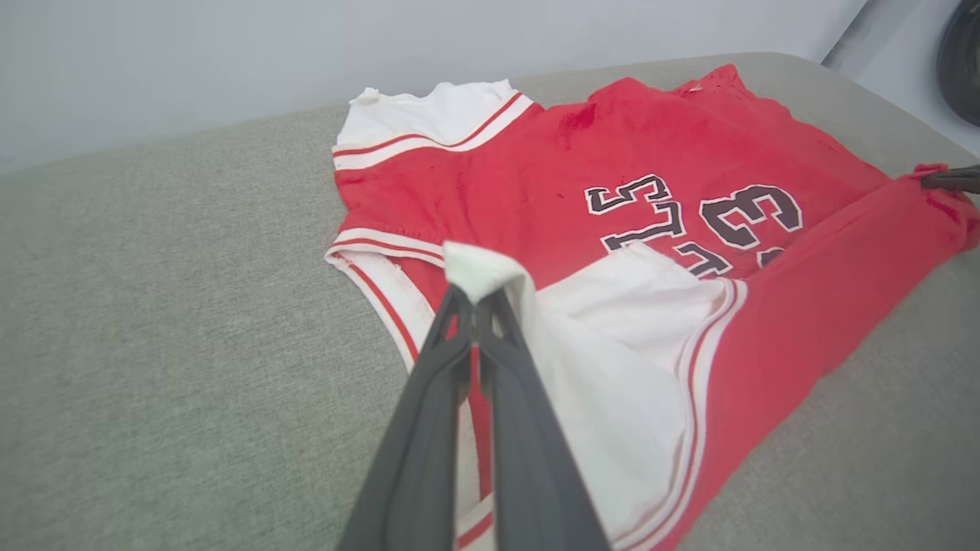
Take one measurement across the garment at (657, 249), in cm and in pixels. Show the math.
True size ≈ 30.2 cm
Opposite edges: (491, 83), (804, 396)
Apparent size = sqrt((804 - 491)^2 + (396 - 83)^2) = 443 px
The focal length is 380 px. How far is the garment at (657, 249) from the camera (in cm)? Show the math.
Depth = focal length * true size / apparent size = 380 * 30.2 / 443 = 25.9 cm
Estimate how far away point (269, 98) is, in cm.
46.0
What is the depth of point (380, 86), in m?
0.51
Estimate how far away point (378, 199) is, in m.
0.23
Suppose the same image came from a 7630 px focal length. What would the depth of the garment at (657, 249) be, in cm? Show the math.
Depth = focal length * true size / apparent size = 7630 * 30.2 / 443 = 520.1 cm
